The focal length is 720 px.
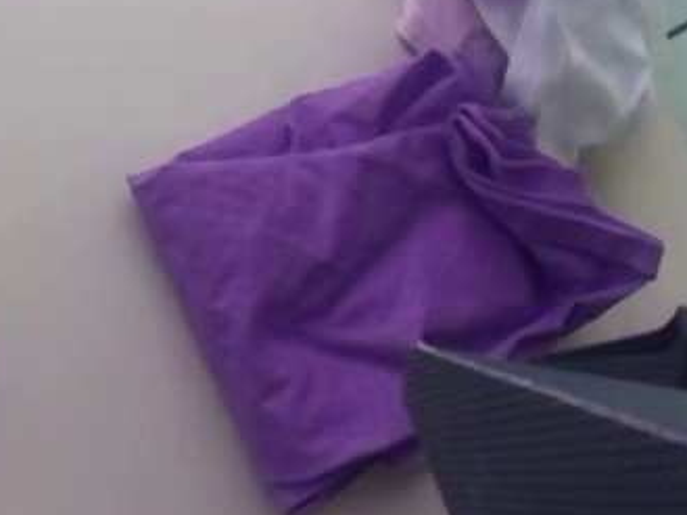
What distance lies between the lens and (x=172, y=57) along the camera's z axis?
376 mm

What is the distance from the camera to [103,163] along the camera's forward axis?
13.24 inches

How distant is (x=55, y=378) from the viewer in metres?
0.298

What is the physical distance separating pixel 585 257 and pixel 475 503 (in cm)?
36.5

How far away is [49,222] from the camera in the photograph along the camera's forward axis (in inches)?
12.30

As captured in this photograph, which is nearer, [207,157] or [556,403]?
[556,403]

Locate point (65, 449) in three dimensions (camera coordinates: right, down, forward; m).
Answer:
(-0.118, 0.087, 0.293)

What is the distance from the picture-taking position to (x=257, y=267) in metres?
0.341

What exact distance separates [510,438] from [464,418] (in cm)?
1.2

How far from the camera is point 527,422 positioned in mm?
82

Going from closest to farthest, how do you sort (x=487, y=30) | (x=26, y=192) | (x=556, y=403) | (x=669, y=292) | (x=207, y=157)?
(x=556, y=403) → (x=26, y=192) → (x=207, y=157) → (x=487, y=30) → (x=669, y=292)

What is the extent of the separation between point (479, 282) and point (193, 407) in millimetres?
187

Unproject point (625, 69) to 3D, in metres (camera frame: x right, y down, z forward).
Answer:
(0.220, -0.135, 0.509)

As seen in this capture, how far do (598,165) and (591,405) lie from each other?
58.6 cm

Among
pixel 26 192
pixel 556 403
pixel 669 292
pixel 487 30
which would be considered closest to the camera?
pixel 556 403

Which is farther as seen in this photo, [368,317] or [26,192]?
[368,317]

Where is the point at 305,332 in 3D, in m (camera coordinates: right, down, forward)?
(-0.018, 0.037, 0.354)

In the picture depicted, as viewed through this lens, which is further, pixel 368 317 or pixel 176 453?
pixel 368 317

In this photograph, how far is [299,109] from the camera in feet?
1.320

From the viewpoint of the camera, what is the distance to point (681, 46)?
169.0 centimetres

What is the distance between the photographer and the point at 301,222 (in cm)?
35.8

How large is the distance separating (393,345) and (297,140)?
121 millimetres
